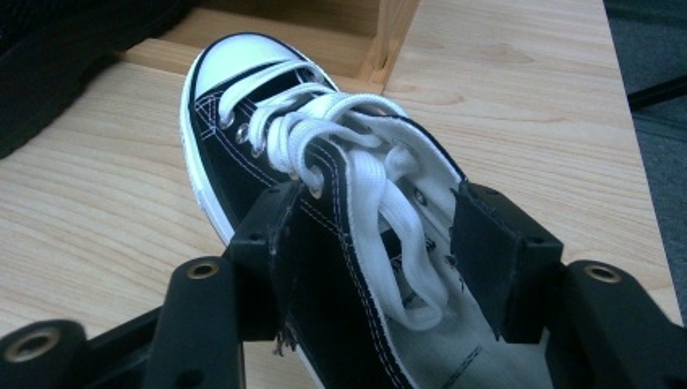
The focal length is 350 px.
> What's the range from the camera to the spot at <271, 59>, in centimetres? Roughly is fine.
18 cm
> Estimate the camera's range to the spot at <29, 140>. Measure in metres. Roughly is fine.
0.21 m
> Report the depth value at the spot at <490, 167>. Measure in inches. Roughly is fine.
8 in
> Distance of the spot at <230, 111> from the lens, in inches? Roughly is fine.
6 in
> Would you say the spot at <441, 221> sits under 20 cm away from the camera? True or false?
true
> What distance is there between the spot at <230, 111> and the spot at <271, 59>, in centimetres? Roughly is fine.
4 cm
